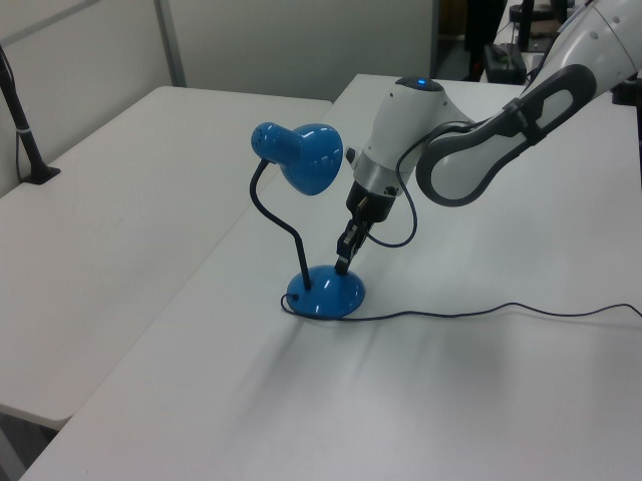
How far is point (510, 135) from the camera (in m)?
0.807
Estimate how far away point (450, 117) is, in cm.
90.5
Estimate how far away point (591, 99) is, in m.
0.802
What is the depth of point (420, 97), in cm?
87.6
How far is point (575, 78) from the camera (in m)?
0.780
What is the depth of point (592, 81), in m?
0.785
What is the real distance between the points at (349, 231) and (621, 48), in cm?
46.2
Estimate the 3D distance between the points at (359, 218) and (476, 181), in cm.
22.1
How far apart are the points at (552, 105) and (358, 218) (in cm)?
33.9
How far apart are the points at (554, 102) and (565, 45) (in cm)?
8.2
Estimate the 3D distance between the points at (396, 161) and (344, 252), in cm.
17.8
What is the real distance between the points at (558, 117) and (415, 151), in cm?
21.3
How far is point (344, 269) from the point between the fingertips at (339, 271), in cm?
1.7
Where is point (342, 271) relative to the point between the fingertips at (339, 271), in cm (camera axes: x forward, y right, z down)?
-1.7, 0.5, -0.1
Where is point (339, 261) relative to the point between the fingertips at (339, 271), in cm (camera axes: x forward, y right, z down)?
-2.4, -0.1, -1.9
